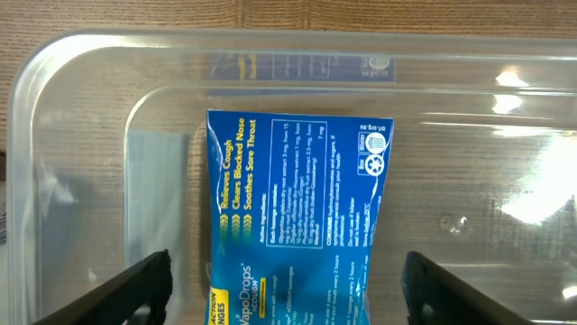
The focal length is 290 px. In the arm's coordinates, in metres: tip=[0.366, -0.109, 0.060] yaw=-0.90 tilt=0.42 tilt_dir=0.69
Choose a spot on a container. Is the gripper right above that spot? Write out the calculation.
Container: pixel (117, 90)
Where the gripper would land: (289, 217)
Gap right in the picture ≈ -0.099 m
Gap up in the picture ≈ 0.071 m
Picture right, in the arm's axes = (cos(yaw), sin(yaw)) = (cos(-0.90), sin(-0.90)) = (0.622, -0.783)
Picture up, in the arm's axes = (-sin(yaw), cos(yaw)) = (0.783, 0.622)
Move = gap right × picture right + gap up × picture up = -0.099 × (0.622, -0.783) + 0.071 × (0.783, 0.622) = (-0.006, 0.122) m
Target = tip + move = (0.366, -0.109) + (-0.006, 0.122) = (0.360, 0.013) m
Distance to move = √((-0.006)² + 0.122²) = 0.122 m
Lined up (within 0.02 m)? 0.122 ≥ 0.02, so no
